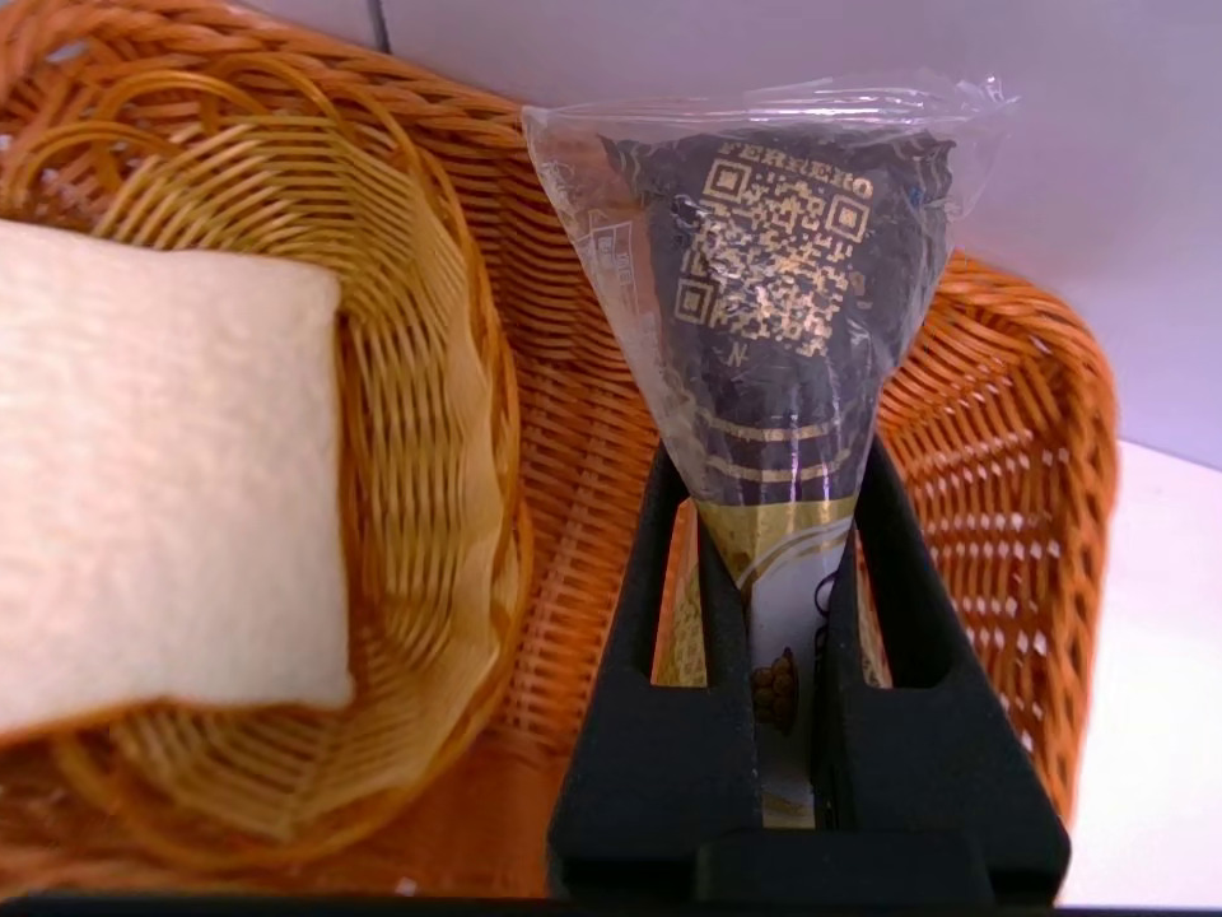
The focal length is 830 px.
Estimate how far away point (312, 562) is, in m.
0.190
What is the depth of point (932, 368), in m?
0.252
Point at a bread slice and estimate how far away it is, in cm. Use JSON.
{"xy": [105, 575], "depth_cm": 16.2}
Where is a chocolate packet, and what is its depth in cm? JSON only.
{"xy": [807, 275], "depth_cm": 7.8}
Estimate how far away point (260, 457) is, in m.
0.187
